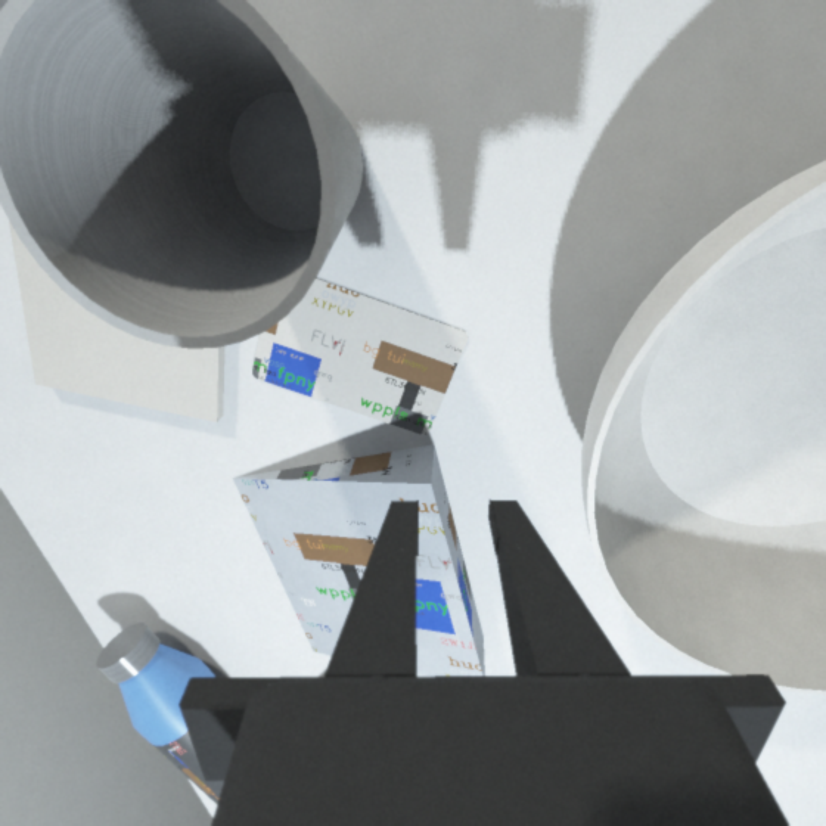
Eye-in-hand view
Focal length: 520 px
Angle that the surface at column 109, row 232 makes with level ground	83 degrees
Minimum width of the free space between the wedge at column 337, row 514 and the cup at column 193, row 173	10 cm
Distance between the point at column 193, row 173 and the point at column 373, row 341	9 cm
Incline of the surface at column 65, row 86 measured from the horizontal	83 degrees
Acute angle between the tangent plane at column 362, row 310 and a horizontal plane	0 degrees
